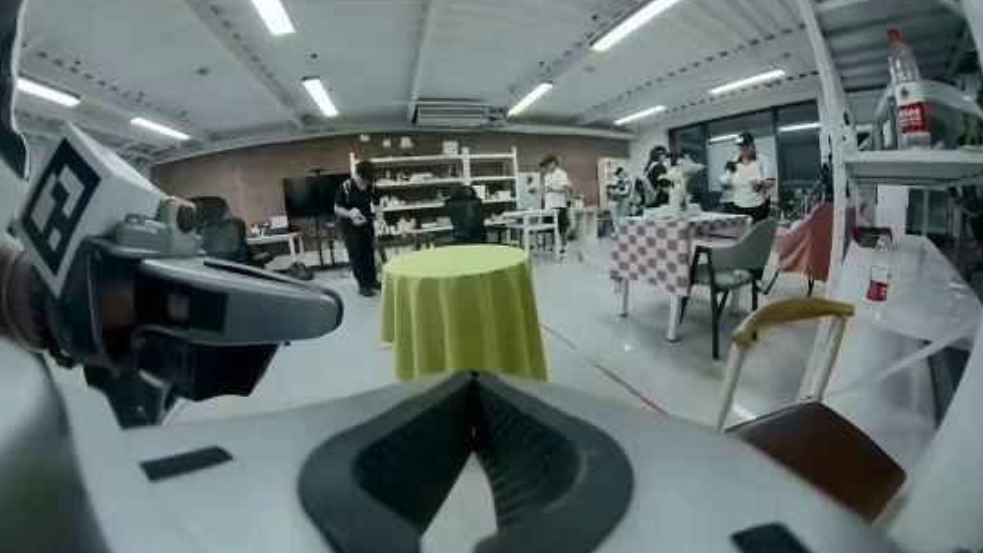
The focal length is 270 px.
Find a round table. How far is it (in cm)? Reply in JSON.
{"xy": [464, 304], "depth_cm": 88.3}
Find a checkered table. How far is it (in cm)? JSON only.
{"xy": [682, 244], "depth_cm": 137.0}
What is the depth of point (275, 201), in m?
4.560
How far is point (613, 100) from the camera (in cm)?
459.7
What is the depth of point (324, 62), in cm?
280.2
